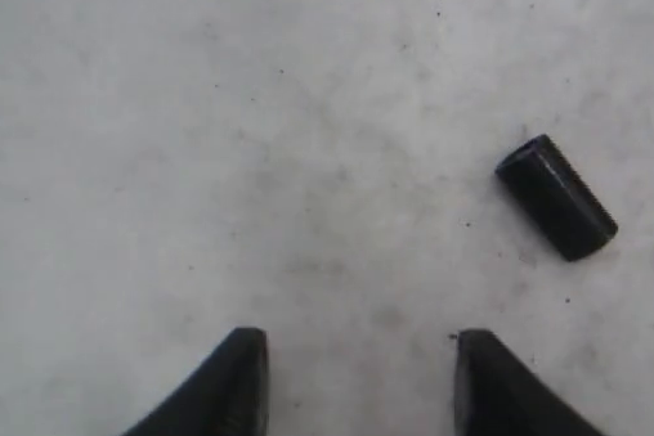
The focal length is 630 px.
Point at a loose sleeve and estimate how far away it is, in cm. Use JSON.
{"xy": [555, 196], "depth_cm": 17.5}
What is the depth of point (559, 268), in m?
0.19
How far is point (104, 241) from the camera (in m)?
0.18
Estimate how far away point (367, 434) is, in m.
0.19
